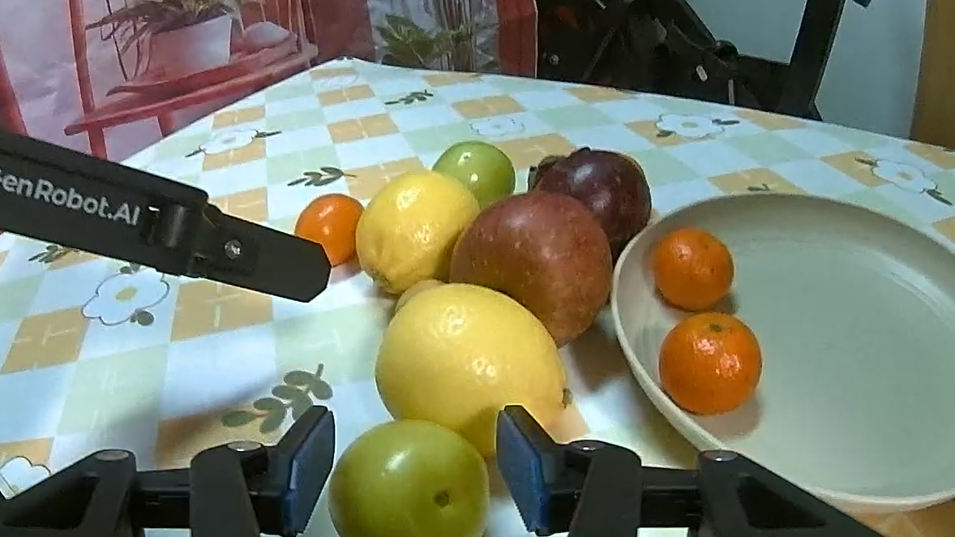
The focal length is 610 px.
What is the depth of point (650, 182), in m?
0.364
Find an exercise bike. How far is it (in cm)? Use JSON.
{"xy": [615, 23], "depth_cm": 112.5}
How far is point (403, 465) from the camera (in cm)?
14.7
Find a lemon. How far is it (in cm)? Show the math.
Pixel: (462, 352)
Opposite edges: (386, 330), (563, 404)
Size in the image = √((563 - 386)² + (404 - 330)²) = 192 px
Physical size ≈ 6.3 cm
Depth = focal length × physical size / size in the image = 610 × 6.3 / 192 = 20.0 cm
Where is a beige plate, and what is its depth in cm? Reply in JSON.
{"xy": [894, 393], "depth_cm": 18.3}
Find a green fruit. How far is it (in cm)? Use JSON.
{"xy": [408, 487], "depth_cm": 14.5}
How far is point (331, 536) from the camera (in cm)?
18.4
